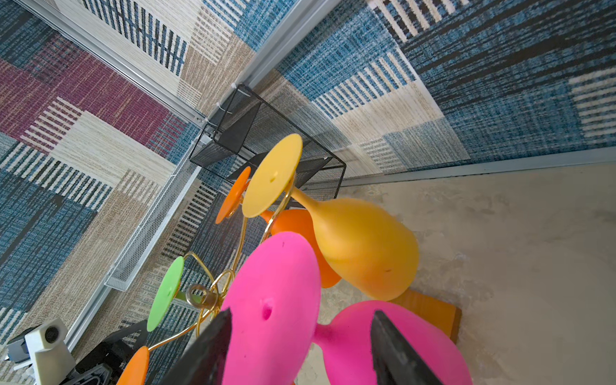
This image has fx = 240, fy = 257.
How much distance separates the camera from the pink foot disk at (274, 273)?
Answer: Around 5.0 in
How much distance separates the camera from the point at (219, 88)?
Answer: Around 23.4 in
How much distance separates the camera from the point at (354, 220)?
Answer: Around 8.1 in
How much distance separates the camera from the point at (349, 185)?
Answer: Around 27.1 in
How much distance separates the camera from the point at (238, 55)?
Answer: Around 18.4 in
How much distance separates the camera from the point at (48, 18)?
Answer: Around 22.8 in
